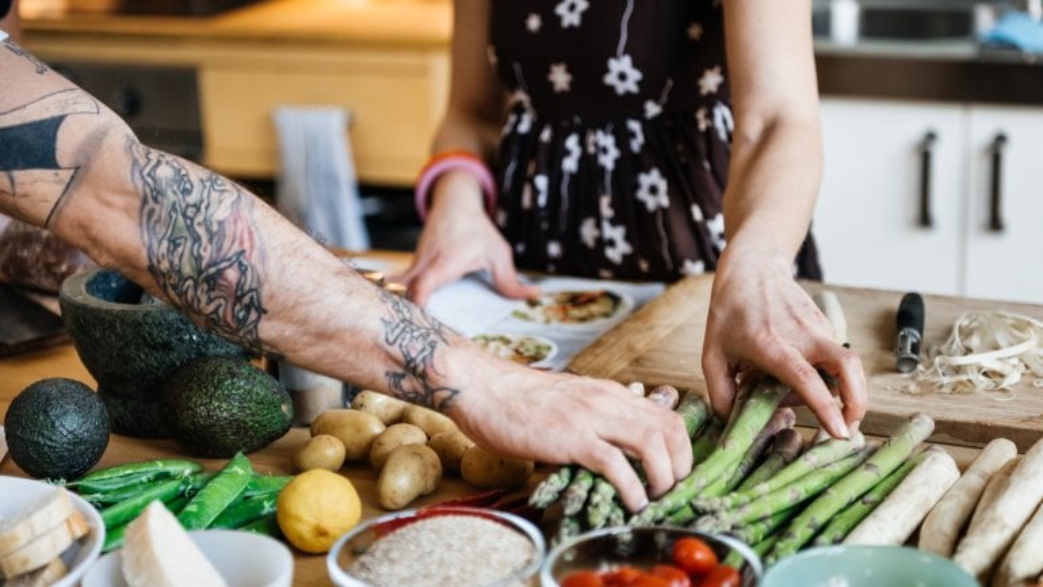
the bunch of asparagus @ (x=752, y=479) longest visible dimension (centimeters): 32
the lemon @ (x=317, y=510) → the bunch of asparagus @ (x=752, y=479) length (centimeters): 35
the lemon @ (x=317, y=510) width, estimated (centimeters): 6
the lemon @ (x=317, y=510) camera range (centimeters): 181
